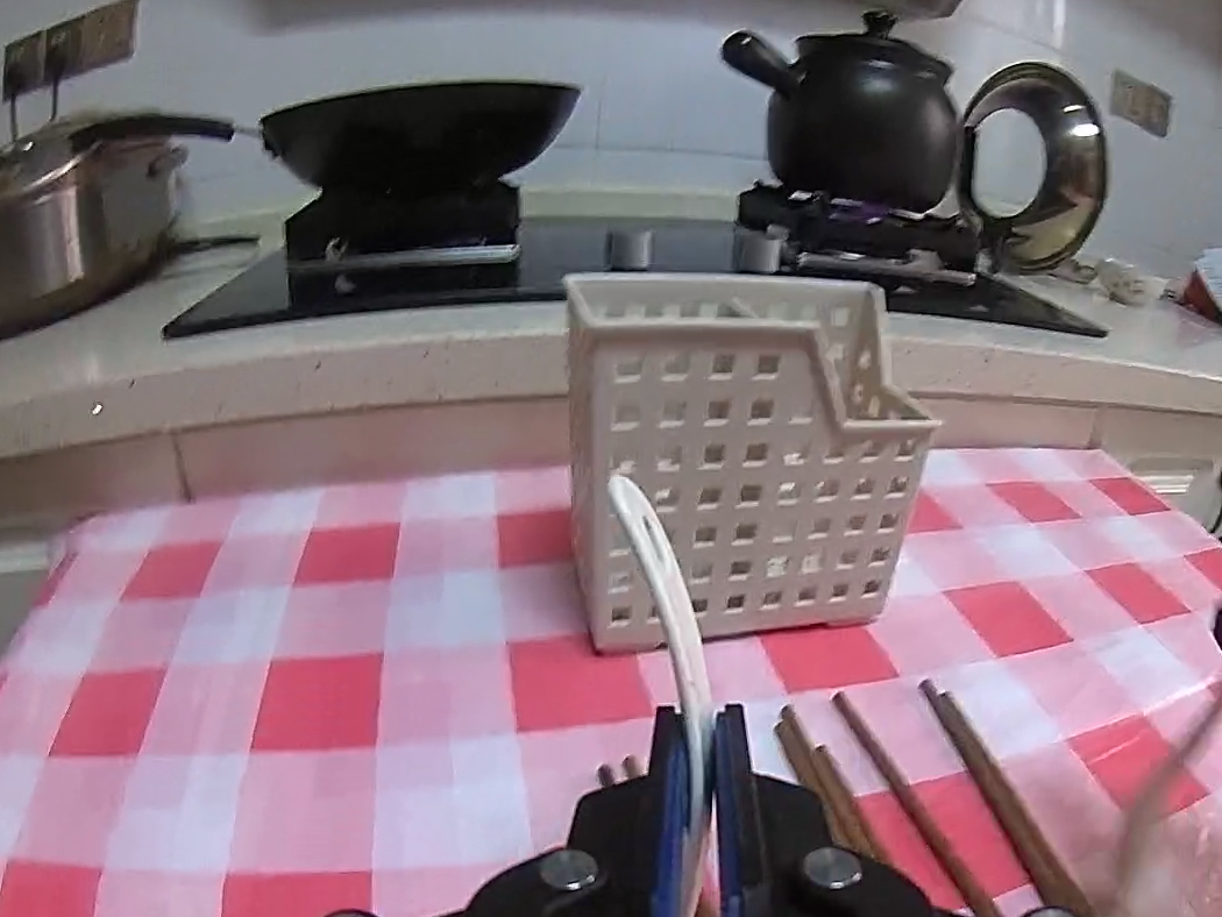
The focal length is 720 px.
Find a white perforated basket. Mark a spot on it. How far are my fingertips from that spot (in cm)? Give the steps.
Where the fingertips would meet: pixel (699, 742), depth: about 13.1 cm
White perforated basket: pixel (738, 488), depth: about 27.9 cm
Ahead = object depth - fingertip depth = 27.9 - 13.1 = 14.8 cm
Right of the fingertips: about 1.5 cm
Down from the fingertips: about -6.1 cm
Total distance = sqrt(ahead^2 + right^2 + down^2) = sqrt(14.8^2 + 1.5^2 + (-6.1)^2) = 16.1 cm
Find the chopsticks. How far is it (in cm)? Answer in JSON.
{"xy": [897, 786], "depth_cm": 25.5}
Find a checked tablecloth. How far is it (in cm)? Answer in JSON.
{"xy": [239, 717], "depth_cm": 25.2}
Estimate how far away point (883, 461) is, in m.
0.290
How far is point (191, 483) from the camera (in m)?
0.393
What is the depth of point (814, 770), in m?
0.261
